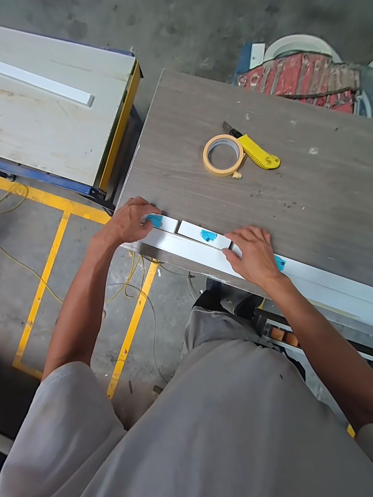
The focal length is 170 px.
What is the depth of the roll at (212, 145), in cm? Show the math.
Opposite edges: (223, 134), (223, 176)
True size across the line of sight ≈ 10.9 cm
Size in the image = 176 - 134 = 42 px
Distance from the camera = focal length · true size / size in the image = 170 · 10.9 / 42 = 44.1 cm
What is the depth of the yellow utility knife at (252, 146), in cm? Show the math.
Opposite edges: (222, 126), (278, 167)
True size across the line of sight ≈ 17.6 cm
Size in the image = √((278 - 222)² + (167 - 126)²) = 69 px
Distance from the camera = focal length · true size / size in the image = 170 · 17.6 / 69 = 43.4 cm
